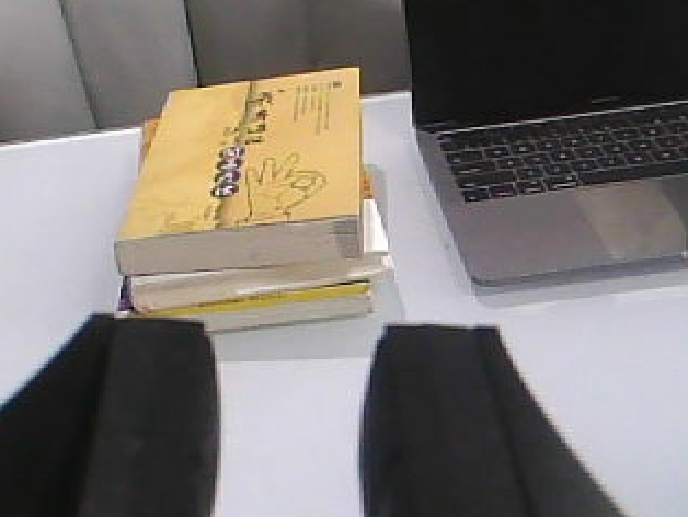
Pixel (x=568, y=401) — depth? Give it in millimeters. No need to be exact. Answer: 572
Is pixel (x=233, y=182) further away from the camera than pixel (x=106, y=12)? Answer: No
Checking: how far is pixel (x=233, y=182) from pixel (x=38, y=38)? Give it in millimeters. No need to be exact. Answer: 492
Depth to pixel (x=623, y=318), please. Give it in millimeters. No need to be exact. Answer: 624
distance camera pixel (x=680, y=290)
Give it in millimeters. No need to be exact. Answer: 643
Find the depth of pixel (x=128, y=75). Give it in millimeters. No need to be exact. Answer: 1130
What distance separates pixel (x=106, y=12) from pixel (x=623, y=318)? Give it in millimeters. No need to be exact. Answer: 695
